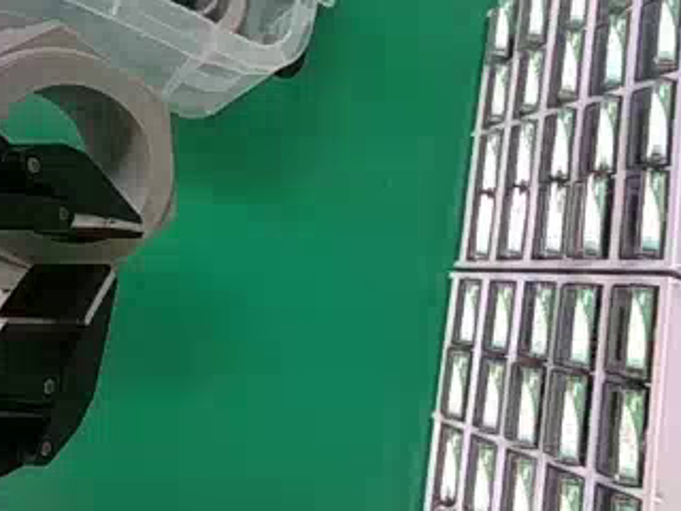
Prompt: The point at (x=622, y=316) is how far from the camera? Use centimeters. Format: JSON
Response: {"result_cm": 37.7}

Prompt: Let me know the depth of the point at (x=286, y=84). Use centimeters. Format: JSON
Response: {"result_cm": 42.7}

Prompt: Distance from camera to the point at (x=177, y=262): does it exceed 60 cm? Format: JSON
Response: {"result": false}

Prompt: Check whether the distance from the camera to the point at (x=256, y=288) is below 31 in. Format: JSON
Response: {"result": true}

